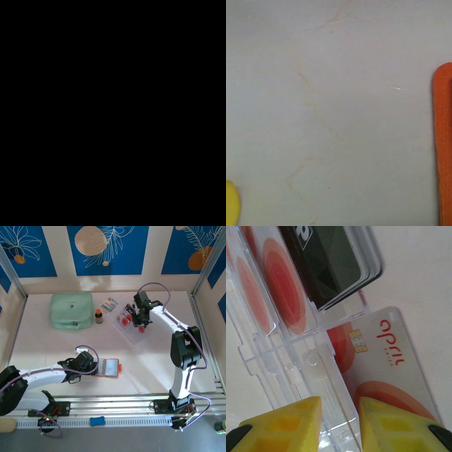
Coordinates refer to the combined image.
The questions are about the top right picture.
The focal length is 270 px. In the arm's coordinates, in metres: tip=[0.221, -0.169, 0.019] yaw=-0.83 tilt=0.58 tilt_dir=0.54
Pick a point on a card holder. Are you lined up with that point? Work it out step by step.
Card holder: pixel (444, 156)
Going straight down, the gripper lands at: (367, 190)
Gap right in the image ≈ 0.030 m
Gap up in the image ≈ 0.012 m
Image right, in the arm's axes = (cos(yaw), sin(yaw)) = (cos(-0.83), sin(-0.83)) = (0.675, -0.738)
Image up, in the arm's axes = (-sin(yaw), cos(yaw)) = (0.738, 0.675)
Move = gap right × image right + gap up × image up = 0.030 × (0.675, -0.738) + 0.012 × (0.738, 0.675) = (0.029, -0.014) m
Target = tip + move = (0.221, -0.169) + (0.029, -0.014) = (0.250, -0.183) m
Length of the move = √(0.029² + (-0.014)²) = 0.032 m
Lined up (within 0.02 m)? 0.032 ≥ 0.02, so no
